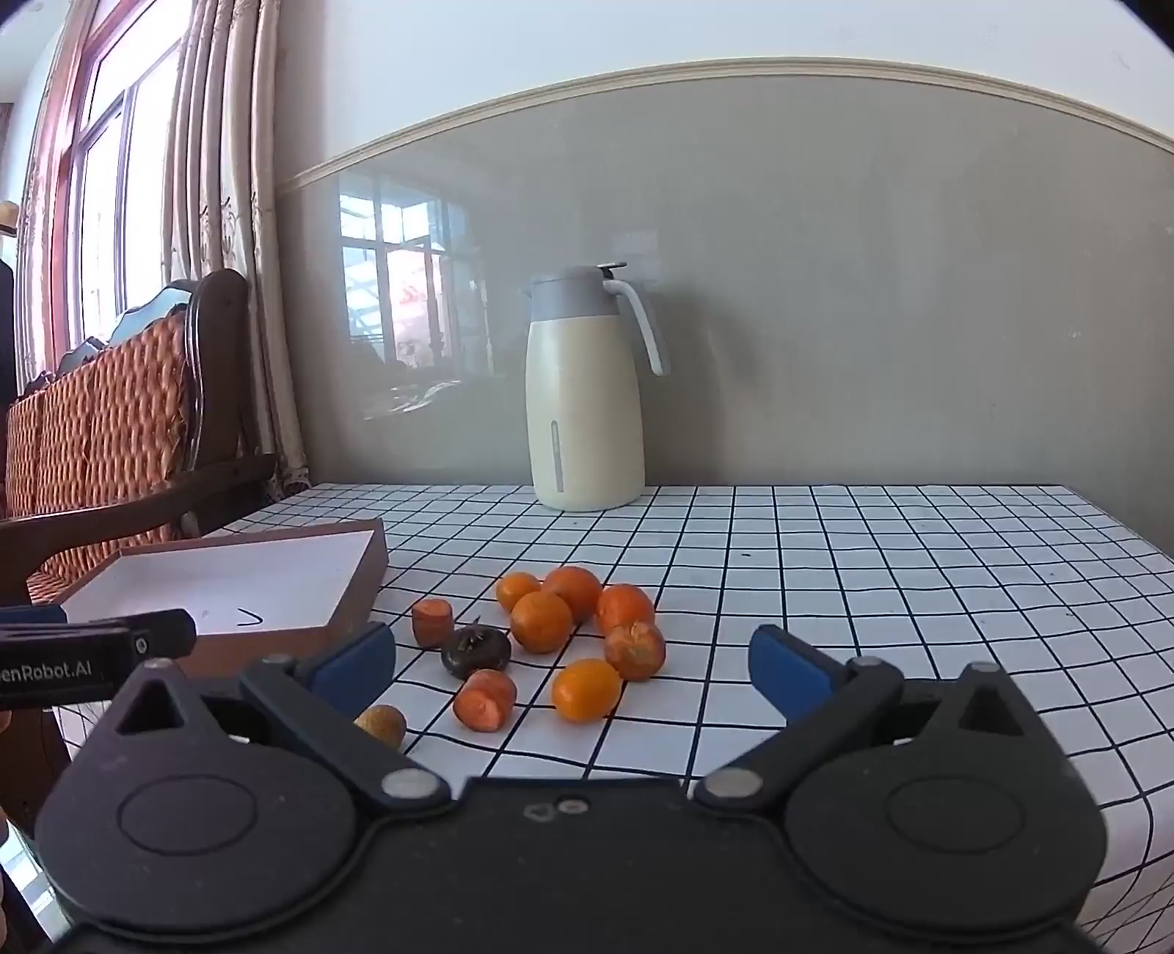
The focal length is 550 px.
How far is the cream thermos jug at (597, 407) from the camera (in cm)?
60.4
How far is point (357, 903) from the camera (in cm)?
3.7
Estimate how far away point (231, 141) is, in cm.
68.6
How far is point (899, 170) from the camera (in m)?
0.508
